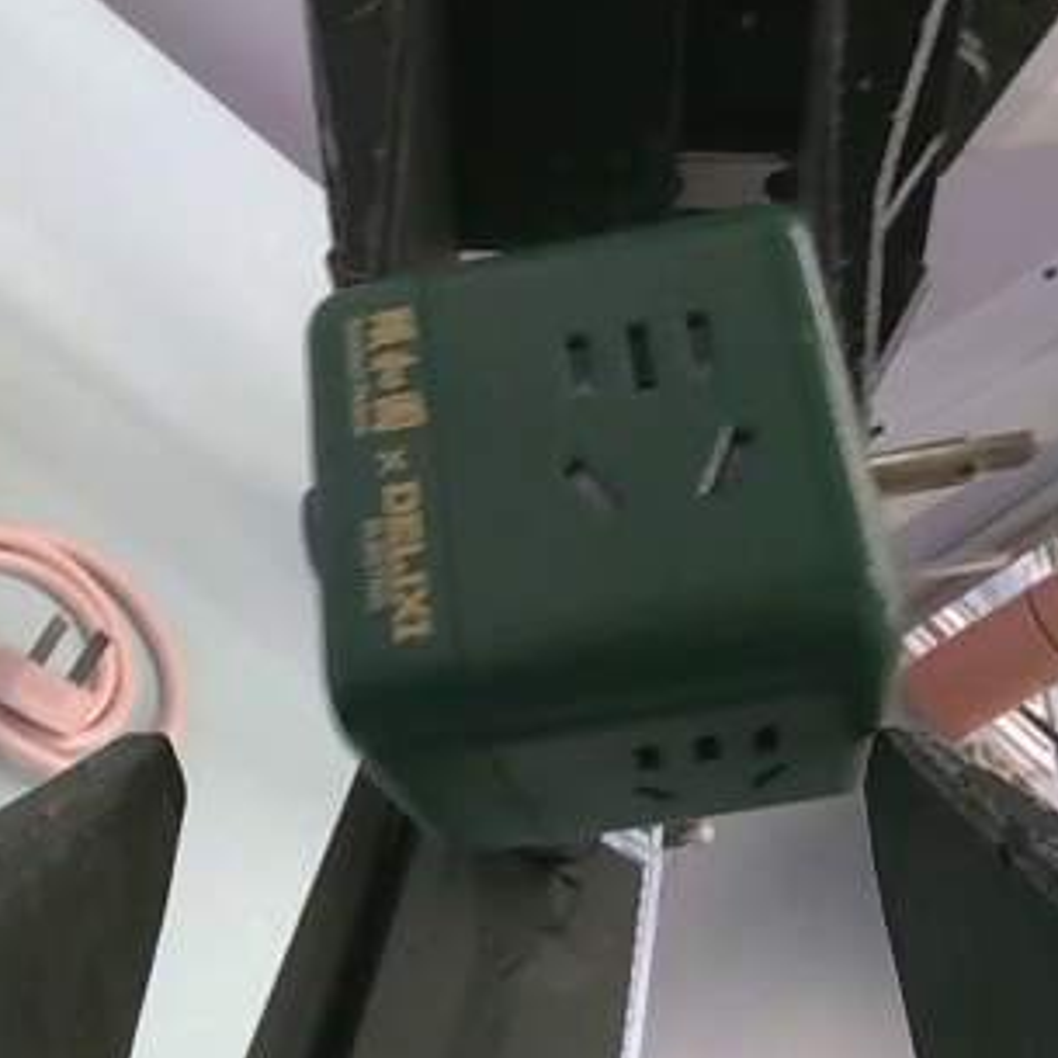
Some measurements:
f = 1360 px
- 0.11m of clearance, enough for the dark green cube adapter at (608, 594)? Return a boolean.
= true
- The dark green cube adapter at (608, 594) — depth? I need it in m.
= 0.127
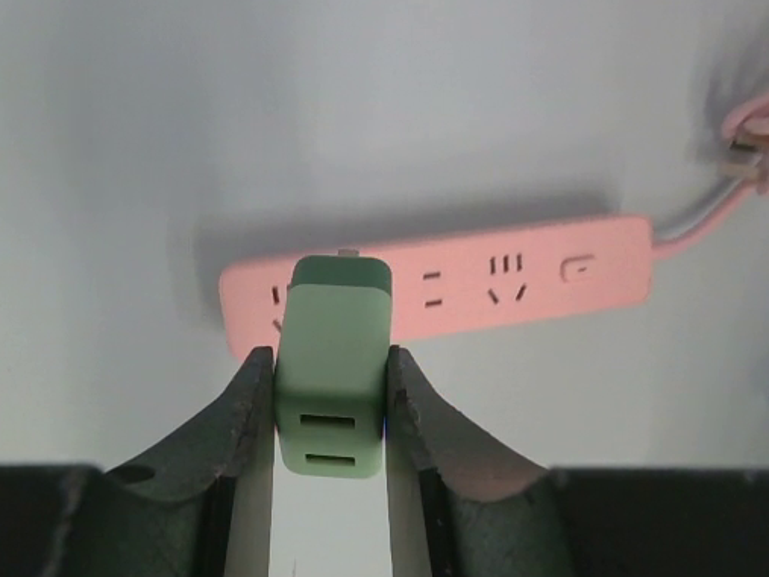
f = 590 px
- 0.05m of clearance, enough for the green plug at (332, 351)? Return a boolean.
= true
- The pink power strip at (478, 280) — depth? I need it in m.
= 0.267
